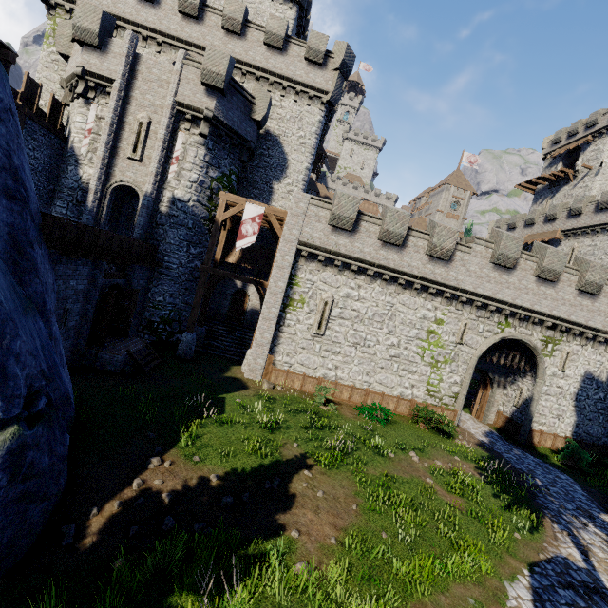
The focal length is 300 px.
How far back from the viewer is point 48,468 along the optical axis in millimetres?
6062

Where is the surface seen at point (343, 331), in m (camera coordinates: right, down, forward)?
(2.35, 1.61, 18.09)

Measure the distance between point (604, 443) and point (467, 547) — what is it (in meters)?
19.9

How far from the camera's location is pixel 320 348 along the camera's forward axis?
18031mm

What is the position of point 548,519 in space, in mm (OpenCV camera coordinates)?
(9235, 8123, 11477)

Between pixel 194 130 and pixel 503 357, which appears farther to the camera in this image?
pixel 503 357

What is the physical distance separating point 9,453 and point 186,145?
58.9 feet

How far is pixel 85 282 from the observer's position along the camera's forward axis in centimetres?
1213

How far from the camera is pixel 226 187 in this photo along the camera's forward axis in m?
20.3

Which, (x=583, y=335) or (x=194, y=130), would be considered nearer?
(x=194, y=130)

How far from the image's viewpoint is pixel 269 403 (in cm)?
1456

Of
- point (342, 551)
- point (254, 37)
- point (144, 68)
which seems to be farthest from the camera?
point (254, 37)

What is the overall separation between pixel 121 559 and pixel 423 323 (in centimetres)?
1717

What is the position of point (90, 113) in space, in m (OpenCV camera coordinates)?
(-12.17, -10.87, 17.34)

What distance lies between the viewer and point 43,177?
17.5 metres

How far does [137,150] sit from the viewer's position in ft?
58.6

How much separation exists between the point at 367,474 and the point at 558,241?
39496mm

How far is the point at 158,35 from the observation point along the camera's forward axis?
21016 mm

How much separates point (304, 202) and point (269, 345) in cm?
818

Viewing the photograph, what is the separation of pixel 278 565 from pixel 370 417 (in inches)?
405

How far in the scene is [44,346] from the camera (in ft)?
23.0

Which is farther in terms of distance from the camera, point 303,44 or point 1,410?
point 303,44

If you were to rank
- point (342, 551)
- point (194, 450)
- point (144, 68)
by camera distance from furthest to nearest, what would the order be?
1. point (144, 68)
2. point (194, 450)
3. point (342, 551)
